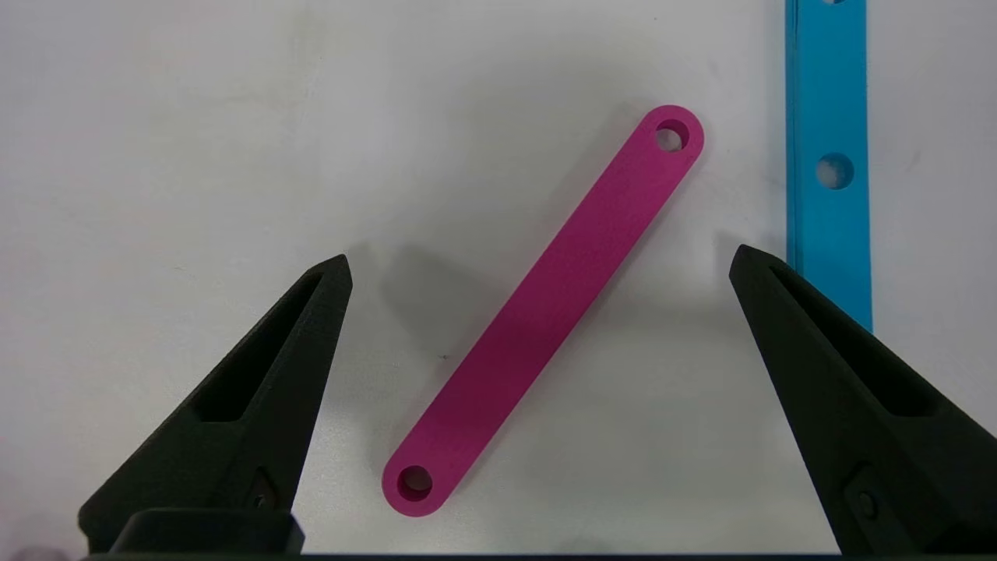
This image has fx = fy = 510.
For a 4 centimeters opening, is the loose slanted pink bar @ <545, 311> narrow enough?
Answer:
yes
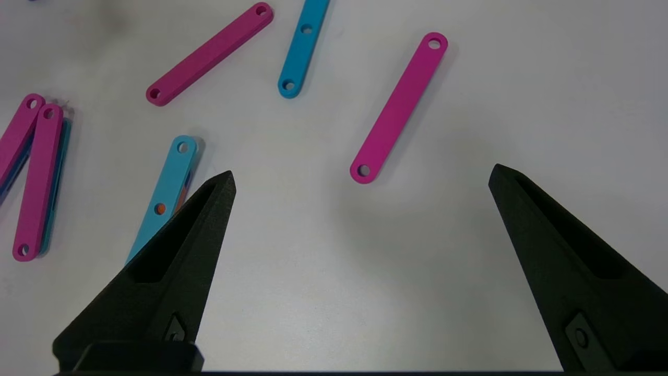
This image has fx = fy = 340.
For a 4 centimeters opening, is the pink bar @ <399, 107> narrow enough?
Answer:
yes
